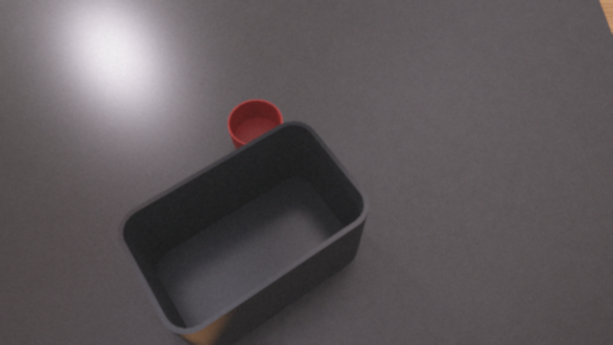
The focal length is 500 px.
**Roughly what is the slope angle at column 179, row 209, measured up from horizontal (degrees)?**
~90 degrees

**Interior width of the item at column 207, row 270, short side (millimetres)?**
~216 millimetres

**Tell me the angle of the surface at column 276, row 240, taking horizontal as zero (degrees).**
~0 degrees

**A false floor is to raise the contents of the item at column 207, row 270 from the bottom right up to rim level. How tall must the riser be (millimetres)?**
~205 millimetres

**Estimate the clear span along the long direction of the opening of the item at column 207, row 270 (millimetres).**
~358 millimetres

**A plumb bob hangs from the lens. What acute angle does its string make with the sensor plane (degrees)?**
~62 degrees

